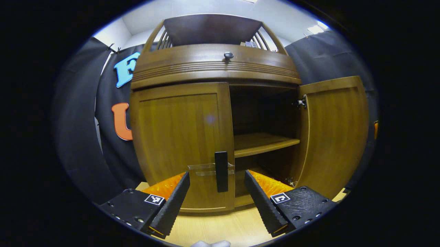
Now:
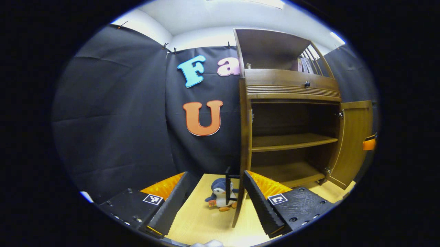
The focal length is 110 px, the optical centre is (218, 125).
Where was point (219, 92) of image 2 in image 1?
hidden
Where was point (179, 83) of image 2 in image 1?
[112, 84]
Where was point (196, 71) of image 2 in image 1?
[128, 69]
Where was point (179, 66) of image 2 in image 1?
[115, 66]
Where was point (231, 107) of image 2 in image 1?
hidden
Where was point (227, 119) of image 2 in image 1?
hidden
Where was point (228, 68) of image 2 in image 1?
hidden
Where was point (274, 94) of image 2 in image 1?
[167, 77]
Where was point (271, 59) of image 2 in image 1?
hidden
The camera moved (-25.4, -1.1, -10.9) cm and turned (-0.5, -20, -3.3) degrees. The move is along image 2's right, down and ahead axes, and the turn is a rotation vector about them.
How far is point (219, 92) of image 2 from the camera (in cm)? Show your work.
In image 1: hidden, so can't triangulate
Estimated depth ≈ 83.6 cm
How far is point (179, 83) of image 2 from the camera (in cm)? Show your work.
In image 1: (112, 84)
Lens distortion: too large to triangulate
Estimated depth ≈ 82.5 cm
